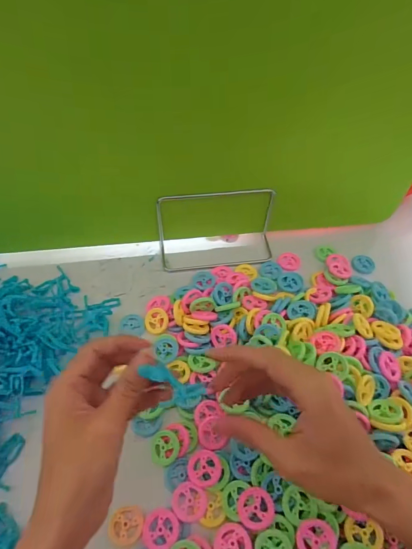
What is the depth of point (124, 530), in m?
0.297
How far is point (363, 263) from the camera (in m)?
0.479
